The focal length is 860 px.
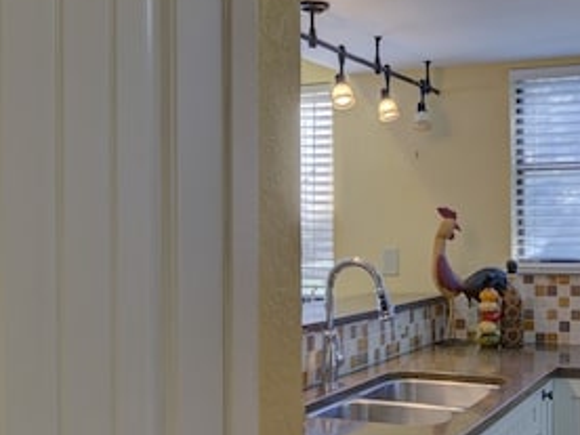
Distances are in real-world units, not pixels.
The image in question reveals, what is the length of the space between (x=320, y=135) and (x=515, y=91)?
0.96 meters

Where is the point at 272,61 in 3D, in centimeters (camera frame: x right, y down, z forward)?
(-2, -22, 125)

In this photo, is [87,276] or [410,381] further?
[410,381]

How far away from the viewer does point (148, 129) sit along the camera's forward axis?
976 mm

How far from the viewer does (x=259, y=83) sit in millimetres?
1208

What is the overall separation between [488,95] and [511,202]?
0.49 meters

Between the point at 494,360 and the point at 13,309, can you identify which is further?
the point at 494,360

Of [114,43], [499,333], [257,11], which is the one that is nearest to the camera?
[114,43]

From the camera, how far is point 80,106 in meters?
0.88

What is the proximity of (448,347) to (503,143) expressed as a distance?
36.8 inches

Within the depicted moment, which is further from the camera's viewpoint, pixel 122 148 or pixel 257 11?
pixel 257 11

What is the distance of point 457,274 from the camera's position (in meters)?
3.76

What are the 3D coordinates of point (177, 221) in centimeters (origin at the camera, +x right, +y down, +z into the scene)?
(-13, 1, 101)

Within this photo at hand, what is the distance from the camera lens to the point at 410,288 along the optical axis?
13.0 feet

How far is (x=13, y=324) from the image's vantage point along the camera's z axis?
2.58 feet

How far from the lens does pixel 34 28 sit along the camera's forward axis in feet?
2.71

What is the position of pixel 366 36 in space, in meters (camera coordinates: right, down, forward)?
(0.29, -0.68, 3.28)

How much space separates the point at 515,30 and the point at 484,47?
0.94ft

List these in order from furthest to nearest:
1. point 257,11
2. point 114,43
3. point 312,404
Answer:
1. point 312,404
2. point 257,11
3. point 114,43

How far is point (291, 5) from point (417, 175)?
8.77ft

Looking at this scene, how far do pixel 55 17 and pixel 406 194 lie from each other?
3.19 meters

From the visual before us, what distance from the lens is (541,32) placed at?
3.19 meters

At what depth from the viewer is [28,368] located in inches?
31.5
